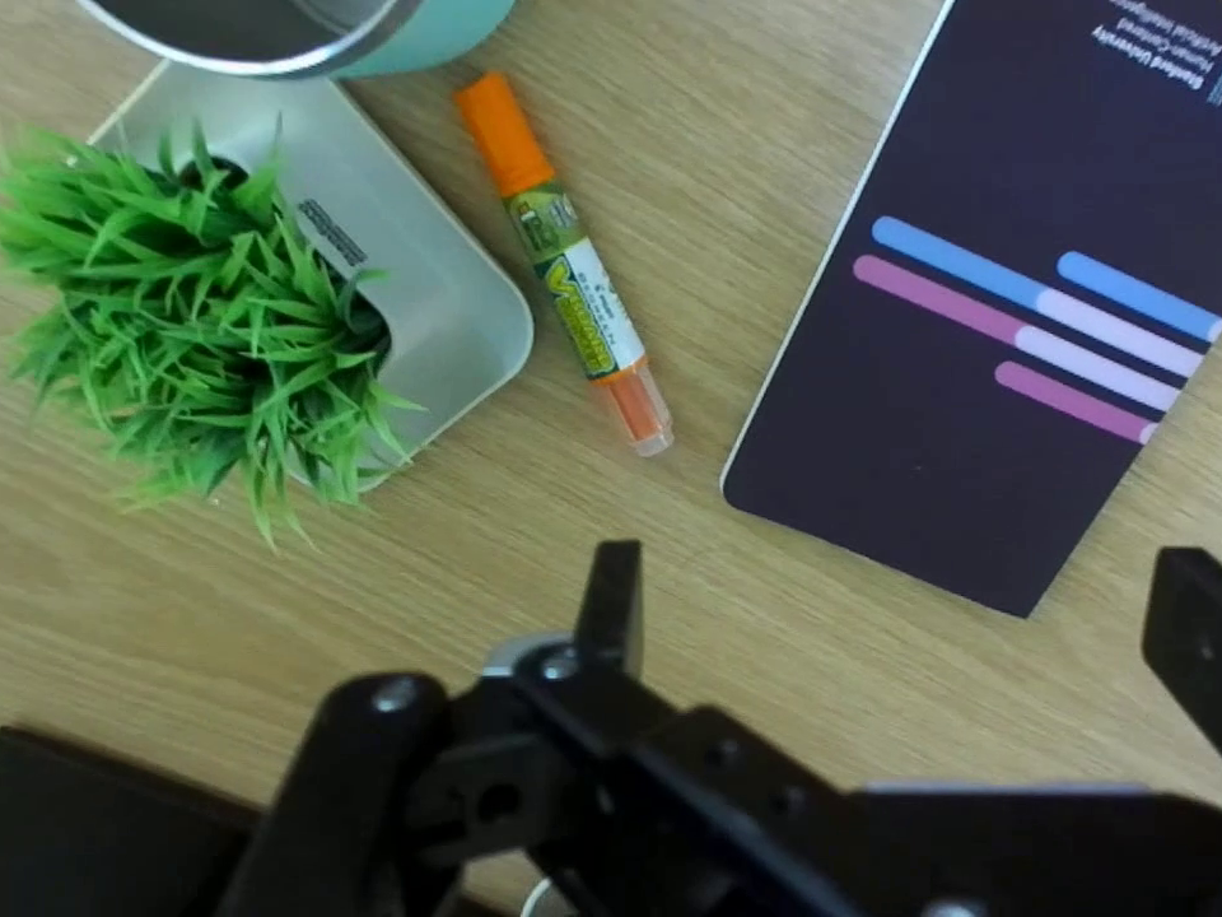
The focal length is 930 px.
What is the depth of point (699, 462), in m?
0.342
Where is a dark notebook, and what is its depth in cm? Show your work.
Location: (1119, 131)
Edges: (858, 192), (1199, 362)
Size in the image = sqrt((1199 - 858)**2 + (362 - 192)**2) = 381 px
Real size ~ 12.7 cm
Distance = focal length * real size / size in the image = 930 * 12.7 / 381 = 31.0 cm
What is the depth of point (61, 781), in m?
0.397
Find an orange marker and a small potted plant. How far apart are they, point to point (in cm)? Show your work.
Orange marker: at (570, 271), depth ~ 29.6 cm
Small potted plant: at (271, 339), depth ~ 24.6 cm
Difference across the image ~ 7.6 cm
Depth difference = 29.6 - 24.6 = 5.0 cm
Distance = sqrt(difference across the image**2 + depth difference**2) = sqrt(7.6**2 + 5.0**2) = 9.1 cm
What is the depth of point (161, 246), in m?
0.248
